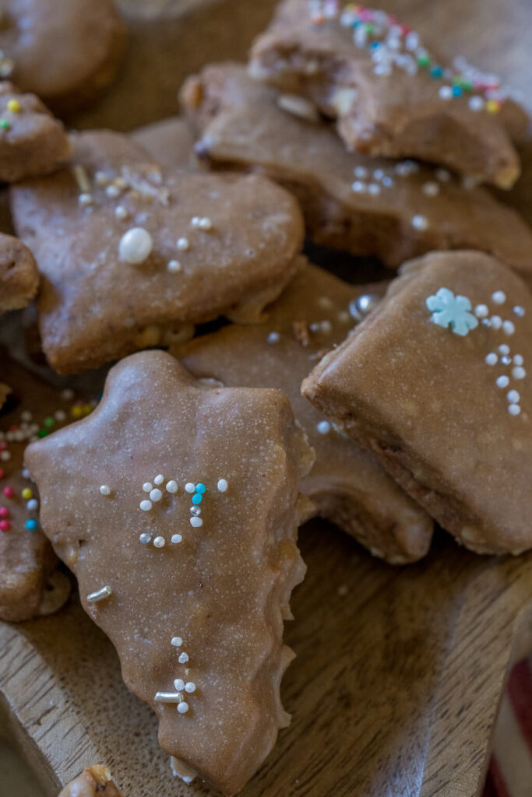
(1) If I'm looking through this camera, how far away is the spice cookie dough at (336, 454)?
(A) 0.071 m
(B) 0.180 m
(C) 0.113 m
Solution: (B) 0.180 m
